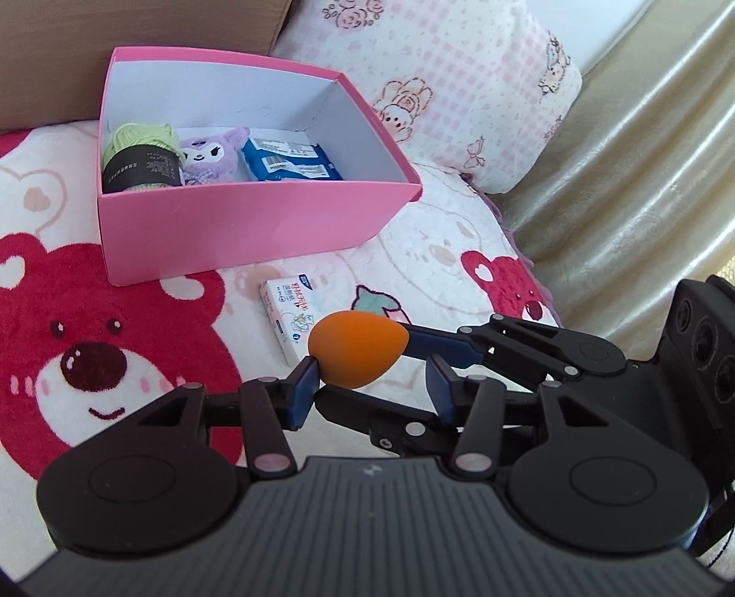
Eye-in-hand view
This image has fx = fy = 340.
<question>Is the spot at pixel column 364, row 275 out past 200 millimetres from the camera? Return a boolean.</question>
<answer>true</answer>
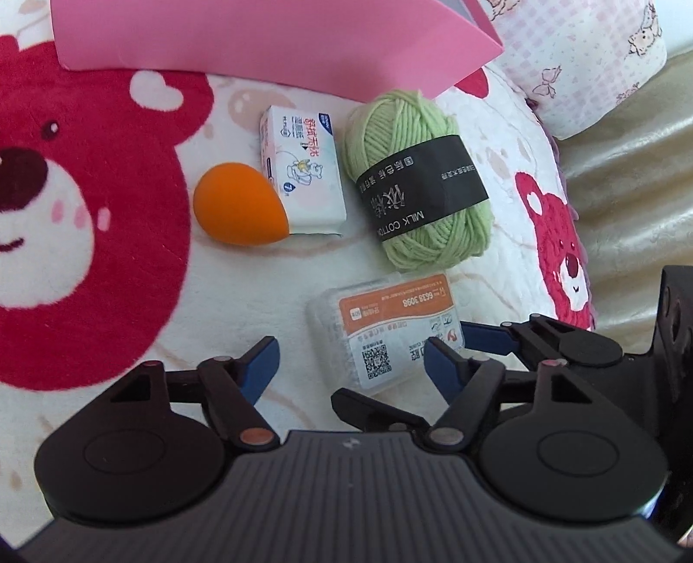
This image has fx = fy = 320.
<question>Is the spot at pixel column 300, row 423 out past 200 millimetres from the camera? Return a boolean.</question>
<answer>false</answer>
